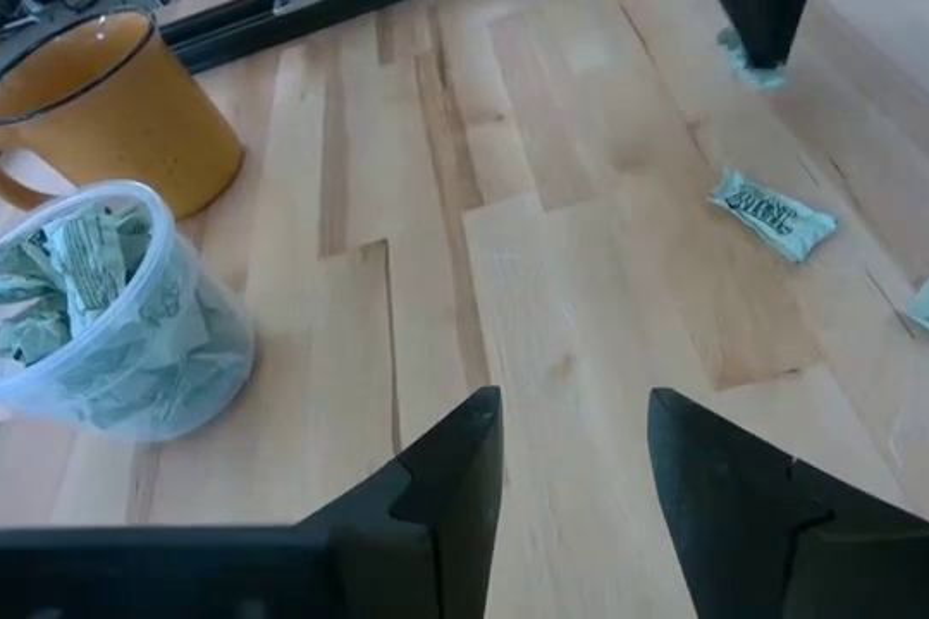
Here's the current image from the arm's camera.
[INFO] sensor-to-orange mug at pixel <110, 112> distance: 30 centimetres
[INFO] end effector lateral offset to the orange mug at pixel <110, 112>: 24 centimetres to the left
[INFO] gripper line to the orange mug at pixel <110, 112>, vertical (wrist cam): 6 centimetres up
